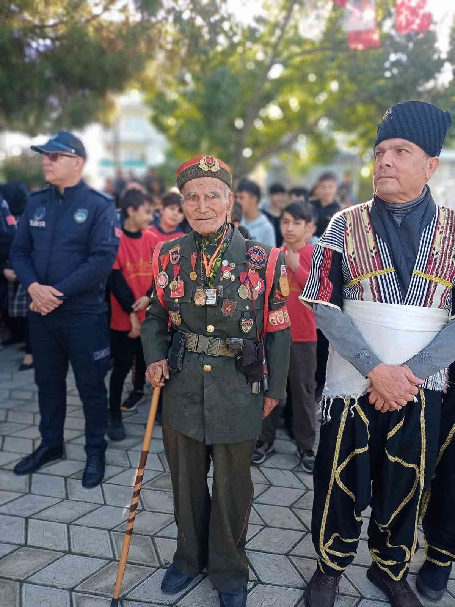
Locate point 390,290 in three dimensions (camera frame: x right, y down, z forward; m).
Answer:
(0.70, -0.06, 2.21)

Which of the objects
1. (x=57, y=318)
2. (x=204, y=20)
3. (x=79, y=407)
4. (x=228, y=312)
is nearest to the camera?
(x=228, y=312)

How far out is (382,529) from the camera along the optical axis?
94.6 inches

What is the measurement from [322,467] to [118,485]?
63.4 inches

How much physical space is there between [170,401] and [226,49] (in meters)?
6.41

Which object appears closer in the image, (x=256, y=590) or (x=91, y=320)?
(x=256, y=590)

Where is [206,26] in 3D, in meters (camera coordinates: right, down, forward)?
(-0.25, -3.21, 5.99)

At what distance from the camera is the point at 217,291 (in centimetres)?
229

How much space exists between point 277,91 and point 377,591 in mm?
11165

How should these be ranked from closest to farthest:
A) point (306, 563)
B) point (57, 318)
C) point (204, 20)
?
1. point (306, 563)
2. point (57, 318)
3. point (204, 20)

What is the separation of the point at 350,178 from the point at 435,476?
15.3 m

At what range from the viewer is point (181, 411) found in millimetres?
2377

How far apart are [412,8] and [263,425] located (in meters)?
5.94

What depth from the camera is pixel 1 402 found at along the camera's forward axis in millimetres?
4844

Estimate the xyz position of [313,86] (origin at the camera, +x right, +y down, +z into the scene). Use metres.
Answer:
(2.00, -5.07, 12.08)

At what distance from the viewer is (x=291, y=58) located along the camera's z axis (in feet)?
34.0

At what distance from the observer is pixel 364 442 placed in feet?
7.54

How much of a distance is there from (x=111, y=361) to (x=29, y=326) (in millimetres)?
2601

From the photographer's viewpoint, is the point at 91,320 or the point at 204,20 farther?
the point at 204,20

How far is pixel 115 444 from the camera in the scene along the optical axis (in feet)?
13.3

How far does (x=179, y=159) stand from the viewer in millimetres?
16469

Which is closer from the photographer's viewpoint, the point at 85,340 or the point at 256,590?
the point at 256,590

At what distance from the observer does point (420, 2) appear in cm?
665
